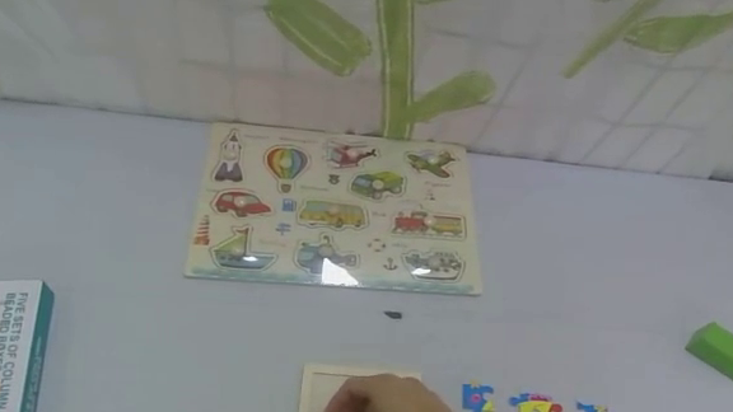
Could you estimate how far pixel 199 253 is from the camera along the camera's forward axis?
585mm

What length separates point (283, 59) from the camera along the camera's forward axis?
0.616 m

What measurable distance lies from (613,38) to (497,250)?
0.247 m

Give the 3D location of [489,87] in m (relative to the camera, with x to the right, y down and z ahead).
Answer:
(0.125, -0.132, 0.639)

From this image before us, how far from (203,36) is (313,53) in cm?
10.5

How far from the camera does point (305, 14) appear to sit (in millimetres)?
566

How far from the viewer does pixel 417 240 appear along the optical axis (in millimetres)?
633

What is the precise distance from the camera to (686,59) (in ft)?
2.003

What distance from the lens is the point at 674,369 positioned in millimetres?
589

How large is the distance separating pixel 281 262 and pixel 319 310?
6.7cm

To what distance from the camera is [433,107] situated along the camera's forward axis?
2.190 feet

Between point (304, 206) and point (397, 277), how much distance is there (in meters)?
0.130

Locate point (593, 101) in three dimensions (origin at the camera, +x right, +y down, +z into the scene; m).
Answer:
(0.236, -0.119, 0.657)

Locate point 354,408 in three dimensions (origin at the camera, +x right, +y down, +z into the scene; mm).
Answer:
(-11, 189, 489)

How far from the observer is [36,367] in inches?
18.76

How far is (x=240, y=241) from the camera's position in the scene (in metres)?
0.600
